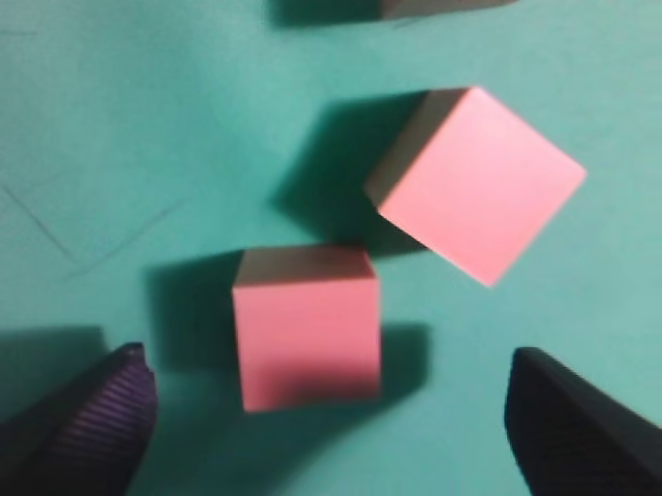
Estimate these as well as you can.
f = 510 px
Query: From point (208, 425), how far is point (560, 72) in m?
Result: 0.14 m.
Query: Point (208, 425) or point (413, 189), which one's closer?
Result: Point (413, 189).
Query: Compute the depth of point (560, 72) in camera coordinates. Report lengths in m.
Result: 0.13 m.
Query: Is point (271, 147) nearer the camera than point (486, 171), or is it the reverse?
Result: Point (486, 171).
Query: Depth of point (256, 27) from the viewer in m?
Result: 0.12 m.
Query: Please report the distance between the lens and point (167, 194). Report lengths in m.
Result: 0.13 m.
